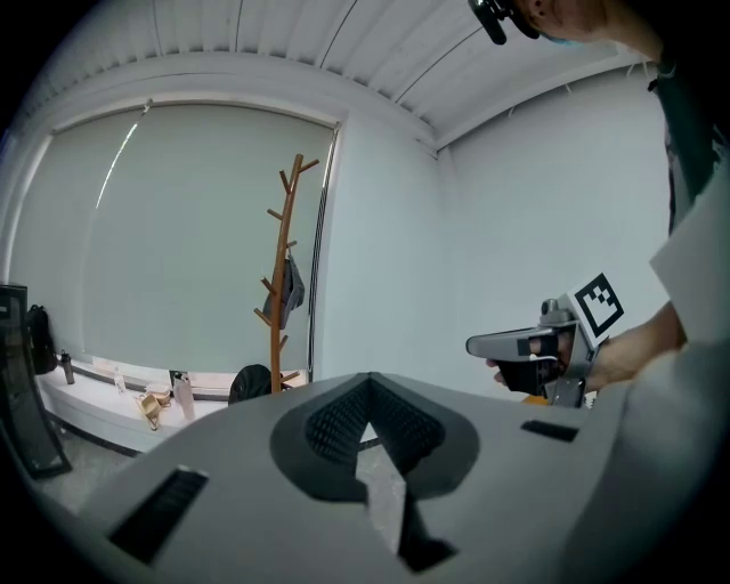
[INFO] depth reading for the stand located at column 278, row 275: 55.5cm
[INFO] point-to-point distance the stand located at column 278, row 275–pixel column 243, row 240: 60.0cm
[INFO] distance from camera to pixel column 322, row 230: 104.2cm
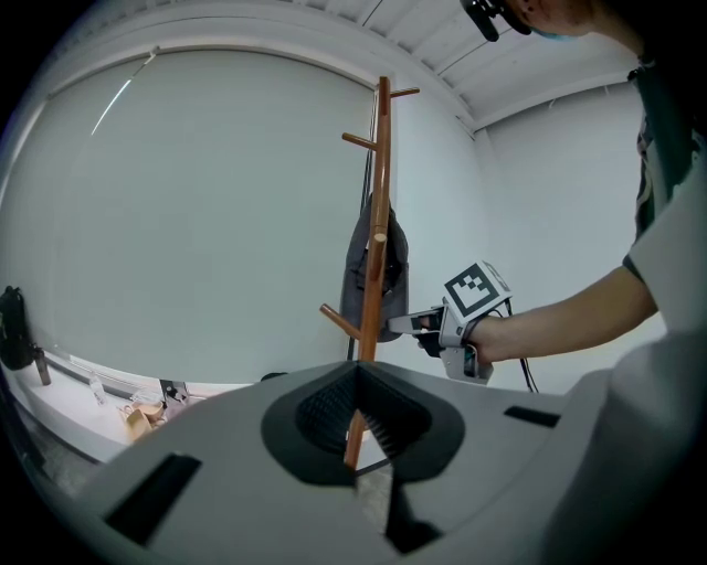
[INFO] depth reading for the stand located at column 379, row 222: 28.6cm
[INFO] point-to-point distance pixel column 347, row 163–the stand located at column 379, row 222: 70.8cm
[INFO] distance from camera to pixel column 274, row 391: 6.5cm
